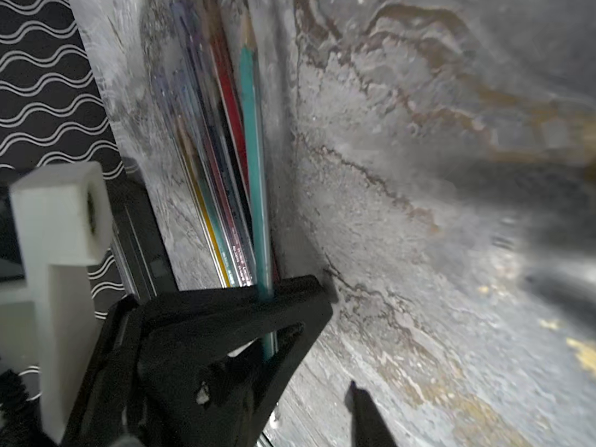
The distance from the camera to the point at [106, 238] comes out to 132mm.
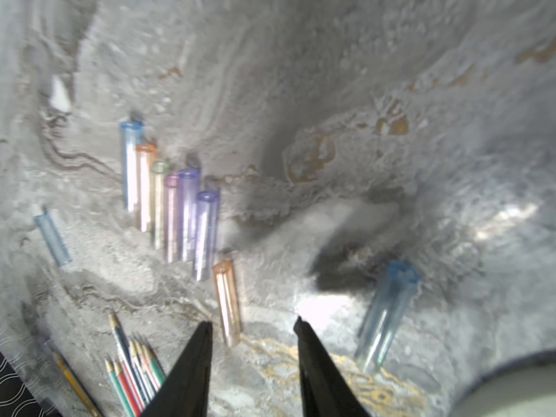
The distance from the camera to the point at [222, 23] comes out to 84mm.
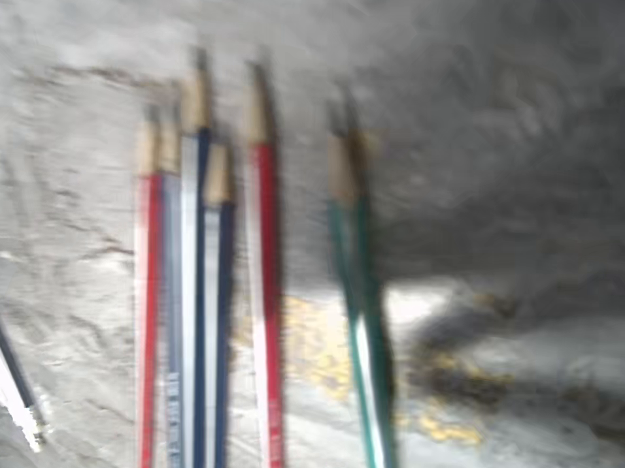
The distance from the camera to the point at [439, 434] comes out to 109mm.
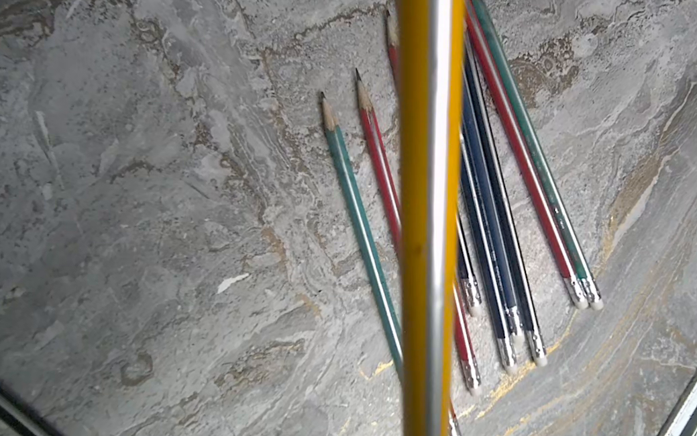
The distance from the camera to the point at [337, 212] comes out to 222mm.
